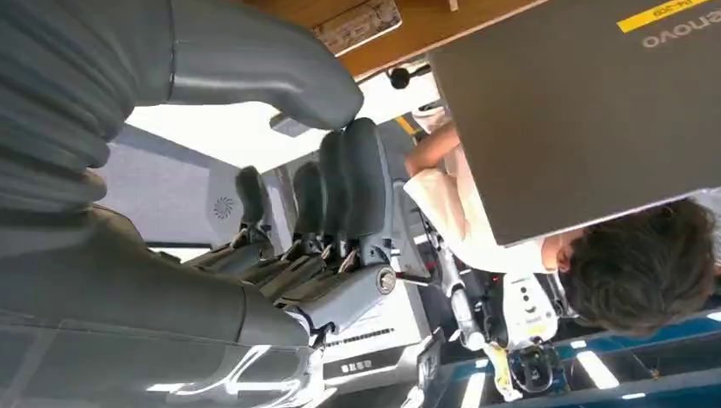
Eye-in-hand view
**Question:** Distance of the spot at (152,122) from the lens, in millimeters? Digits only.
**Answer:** 427

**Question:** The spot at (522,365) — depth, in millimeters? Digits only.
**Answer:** 1859

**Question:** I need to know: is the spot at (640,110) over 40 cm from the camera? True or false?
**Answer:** false

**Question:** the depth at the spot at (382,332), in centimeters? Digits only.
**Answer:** 677.6

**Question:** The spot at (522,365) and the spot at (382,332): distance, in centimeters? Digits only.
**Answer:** 516.8

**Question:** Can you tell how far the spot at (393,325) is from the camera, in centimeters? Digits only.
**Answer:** 675.8

